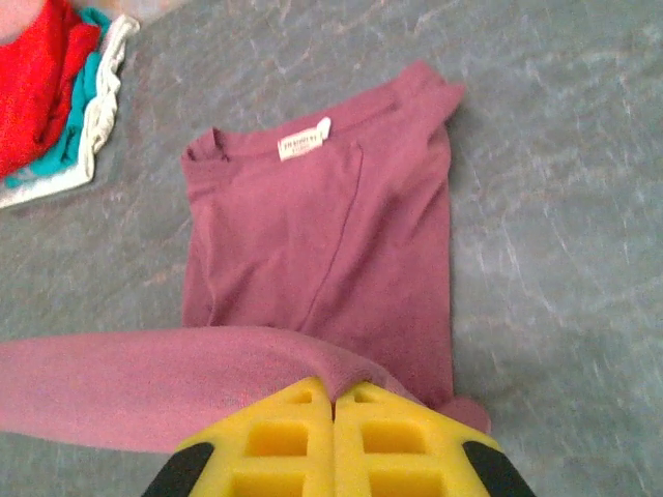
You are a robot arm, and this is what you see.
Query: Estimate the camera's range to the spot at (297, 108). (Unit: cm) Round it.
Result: 32 cm
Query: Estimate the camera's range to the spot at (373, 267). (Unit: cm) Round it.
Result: 24 cm
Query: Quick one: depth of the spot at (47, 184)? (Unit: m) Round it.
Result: 0.49 m
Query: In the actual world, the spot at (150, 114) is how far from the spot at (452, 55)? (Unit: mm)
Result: 320 mm
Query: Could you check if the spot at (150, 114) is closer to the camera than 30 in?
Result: yes
